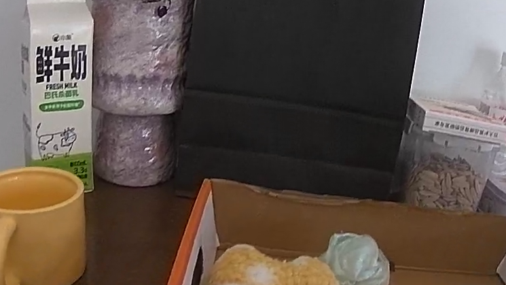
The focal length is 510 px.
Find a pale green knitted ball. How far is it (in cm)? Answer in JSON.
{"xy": [356, 270], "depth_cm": 38.8}
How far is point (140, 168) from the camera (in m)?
0.606
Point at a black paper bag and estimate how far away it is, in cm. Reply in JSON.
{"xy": [303, 55], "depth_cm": 55.3}
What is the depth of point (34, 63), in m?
0.486
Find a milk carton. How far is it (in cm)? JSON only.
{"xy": [58, 89], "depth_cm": 51.3}
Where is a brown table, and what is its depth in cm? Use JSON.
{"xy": [125, 259], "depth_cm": 45.2}
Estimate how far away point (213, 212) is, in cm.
47.6
